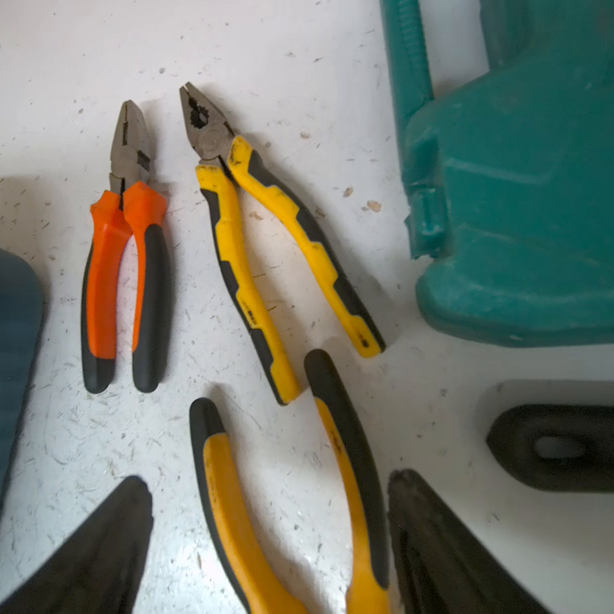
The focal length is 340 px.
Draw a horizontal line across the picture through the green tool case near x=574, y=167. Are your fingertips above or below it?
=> Below.
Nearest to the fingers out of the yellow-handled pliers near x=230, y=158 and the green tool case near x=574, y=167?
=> The green tool case.
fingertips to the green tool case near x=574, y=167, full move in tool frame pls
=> Right: 8.0 cm, up: 7.7 cm, forward: 3.8 cm.
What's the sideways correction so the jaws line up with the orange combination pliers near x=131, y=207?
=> Left: 7.8 cm.
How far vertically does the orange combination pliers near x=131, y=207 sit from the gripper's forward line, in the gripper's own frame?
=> Up: 4.7 cm.
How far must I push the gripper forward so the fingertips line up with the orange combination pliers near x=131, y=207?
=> About 12.8 cm.
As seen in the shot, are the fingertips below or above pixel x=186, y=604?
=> Above.
